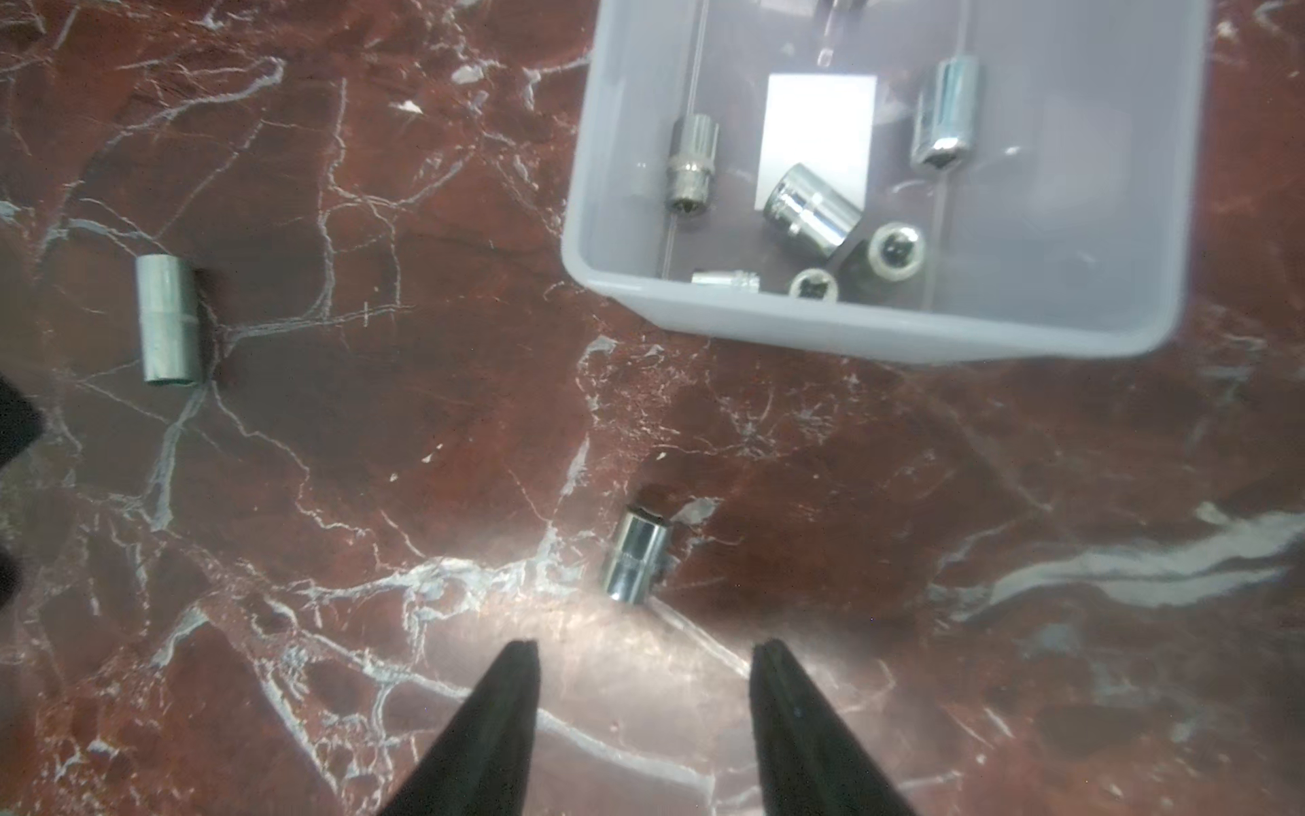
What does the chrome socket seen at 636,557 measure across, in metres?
It's about 0.017 metres across.
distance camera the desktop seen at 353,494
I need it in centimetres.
The depth is 17.8 centimetres.
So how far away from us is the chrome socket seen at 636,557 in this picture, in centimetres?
Looks like 14.5 centimetres.
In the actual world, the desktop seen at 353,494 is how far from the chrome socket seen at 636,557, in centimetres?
It's about 11.5 centimetres.
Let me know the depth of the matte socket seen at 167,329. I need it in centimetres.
Roughly 18.0 centimetres from the viewpoint.
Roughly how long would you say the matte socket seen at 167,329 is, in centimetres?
Probably 4.9 centimetres.
